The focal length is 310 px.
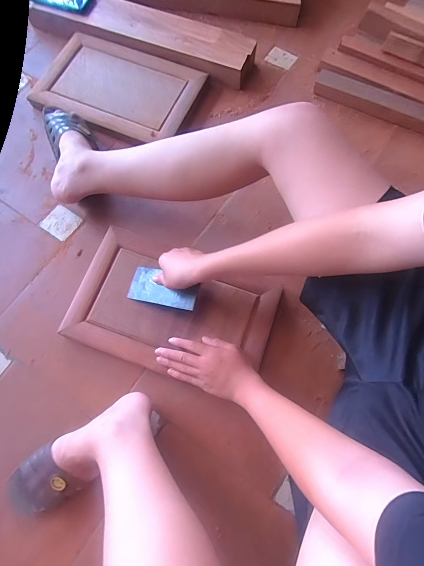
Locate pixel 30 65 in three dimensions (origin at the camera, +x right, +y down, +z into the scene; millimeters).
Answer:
(-480, -573, 817)

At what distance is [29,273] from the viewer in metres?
0.64

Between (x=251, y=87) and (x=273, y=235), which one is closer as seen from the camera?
(x=273, y=235)

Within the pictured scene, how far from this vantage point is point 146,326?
22.48 inches

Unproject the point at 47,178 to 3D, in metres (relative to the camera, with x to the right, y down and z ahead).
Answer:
(-0.374, -0.238, 0.702)

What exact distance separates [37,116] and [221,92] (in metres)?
0.45

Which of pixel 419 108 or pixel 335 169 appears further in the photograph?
pixel 419 108

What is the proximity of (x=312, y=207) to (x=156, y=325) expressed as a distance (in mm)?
335

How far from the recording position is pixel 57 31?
2.728 feet

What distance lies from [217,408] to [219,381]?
76 mm

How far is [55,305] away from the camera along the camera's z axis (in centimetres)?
62.1

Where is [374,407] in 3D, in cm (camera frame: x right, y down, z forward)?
(18.7, 14.4, 35.7)

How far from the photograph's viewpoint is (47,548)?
1.640ft

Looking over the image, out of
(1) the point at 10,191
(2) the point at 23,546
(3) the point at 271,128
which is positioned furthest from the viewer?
(1) the point at 10,191

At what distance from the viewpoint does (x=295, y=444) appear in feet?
1.07

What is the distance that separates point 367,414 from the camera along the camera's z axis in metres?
0.36

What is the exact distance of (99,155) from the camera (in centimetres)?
56.8

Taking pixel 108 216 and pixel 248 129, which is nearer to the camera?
pixel 248 129

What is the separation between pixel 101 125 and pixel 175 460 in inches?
28.19

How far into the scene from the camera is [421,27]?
716 millimetres

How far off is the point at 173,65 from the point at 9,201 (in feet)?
1.65

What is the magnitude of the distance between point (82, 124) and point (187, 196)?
1.100 feet

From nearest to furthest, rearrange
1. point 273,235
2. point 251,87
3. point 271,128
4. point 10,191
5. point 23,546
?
1. point 273,235
2. point 271,128
3. point 23,546
4. point 10,191
5. point 251,87
